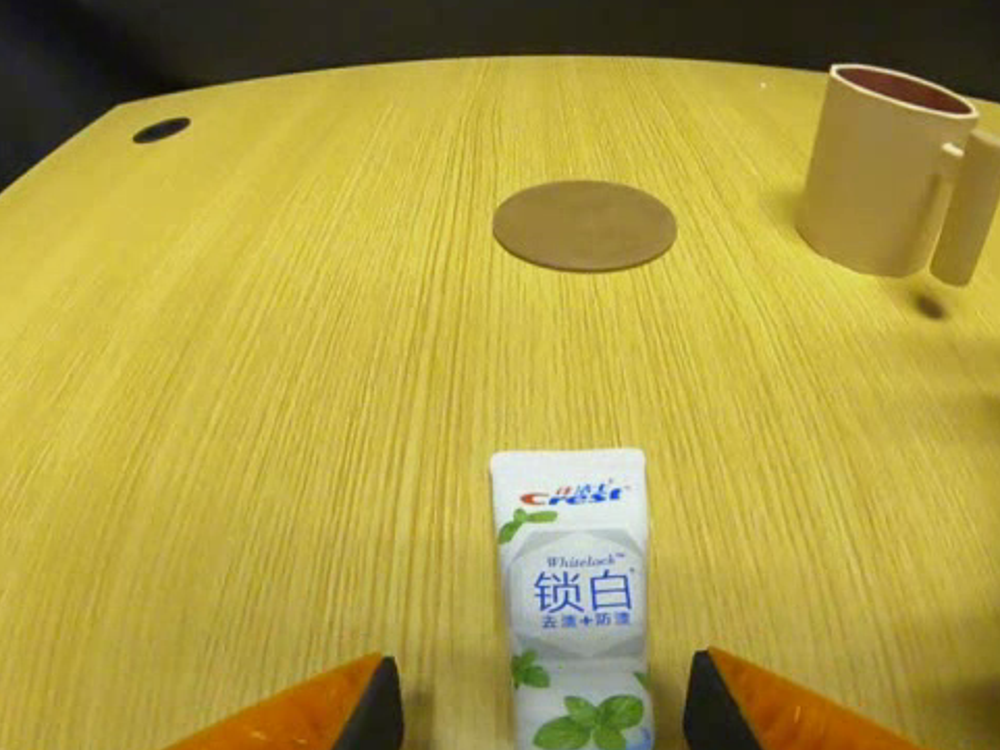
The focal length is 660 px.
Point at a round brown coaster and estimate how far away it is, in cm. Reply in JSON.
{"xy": [583, 227], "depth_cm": 30.9}
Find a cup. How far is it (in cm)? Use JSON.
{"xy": [905, 165], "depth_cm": 24.0}
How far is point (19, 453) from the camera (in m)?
0.206
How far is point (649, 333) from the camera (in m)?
0.256
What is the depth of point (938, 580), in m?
0.175
